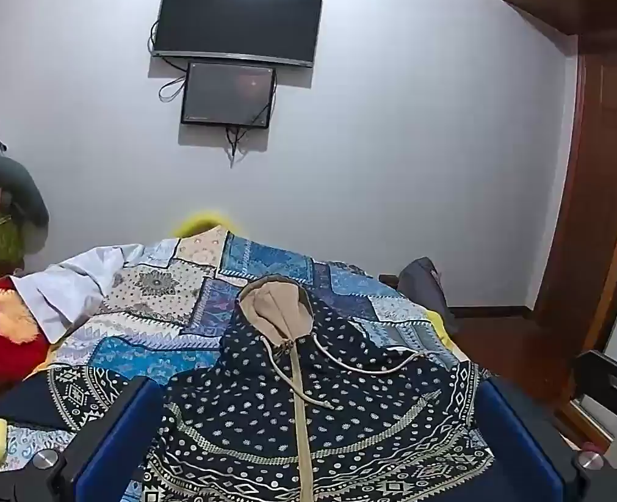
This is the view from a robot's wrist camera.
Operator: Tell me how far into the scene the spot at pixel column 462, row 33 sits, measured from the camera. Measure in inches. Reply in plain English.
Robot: The spot at pixel column 462, row 33 sits 68.3 inches from the camera.
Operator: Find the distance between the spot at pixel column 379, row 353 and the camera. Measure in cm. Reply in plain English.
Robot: The camera is separated from the spot at pixel column 379, row 353 by 62.8 centimeters.
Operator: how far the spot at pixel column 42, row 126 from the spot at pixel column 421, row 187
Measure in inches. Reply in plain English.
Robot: Measured in 3D, the distance from the spot at pixel column 42, row 126 to the spot at pixel column 421, row 187 is 79.4 inches.
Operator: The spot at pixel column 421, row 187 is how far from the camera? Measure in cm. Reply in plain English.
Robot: The distance from the camera to the spot at pixel column 421, row 187 is 194.7 centimeters.
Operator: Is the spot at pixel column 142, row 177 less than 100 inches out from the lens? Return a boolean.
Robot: True
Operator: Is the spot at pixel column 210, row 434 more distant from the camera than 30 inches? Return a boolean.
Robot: False
